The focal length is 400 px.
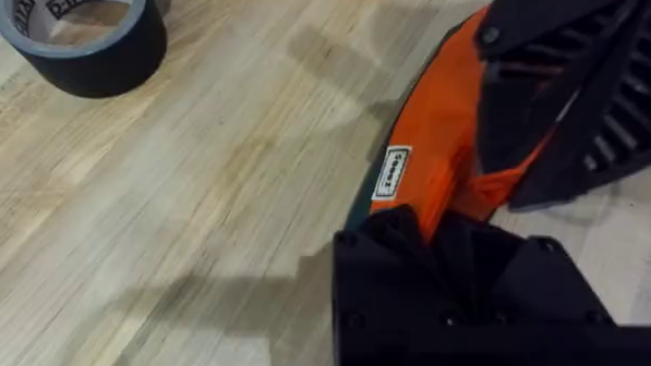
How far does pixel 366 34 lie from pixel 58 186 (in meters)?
0.251

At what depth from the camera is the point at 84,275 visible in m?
0.247

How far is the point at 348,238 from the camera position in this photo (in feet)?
0.521

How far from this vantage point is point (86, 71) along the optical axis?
25.4 cm

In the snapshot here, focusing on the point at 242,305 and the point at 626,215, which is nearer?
the point at 242,305

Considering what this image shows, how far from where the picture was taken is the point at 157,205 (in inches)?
10.42

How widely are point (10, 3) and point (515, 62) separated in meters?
0.298

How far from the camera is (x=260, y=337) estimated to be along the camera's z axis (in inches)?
9.72

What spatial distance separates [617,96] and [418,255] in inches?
3.55

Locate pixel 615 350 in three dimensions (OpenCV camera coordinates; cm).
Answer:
(7.3, 4.2, 10.0)

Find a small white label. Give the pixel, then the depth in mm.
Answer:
[392,173], 210 mm

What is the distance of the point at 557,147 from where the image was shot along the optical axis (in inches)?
5.99

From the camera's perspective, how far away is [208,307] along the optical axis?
249mm

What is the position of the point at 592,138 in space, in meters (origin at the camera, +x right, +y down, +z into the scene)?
(0.097, -0.016, 0.144)

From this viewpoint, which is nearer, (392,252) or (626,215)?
(392,252)

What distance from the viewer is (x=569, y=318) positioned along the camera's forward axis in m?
0.129

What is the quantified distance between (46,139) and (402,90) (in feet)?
0.844

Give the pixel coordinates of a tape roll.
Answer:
(83,35)

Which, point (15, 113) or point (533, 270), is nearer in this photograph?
point (533, 270)
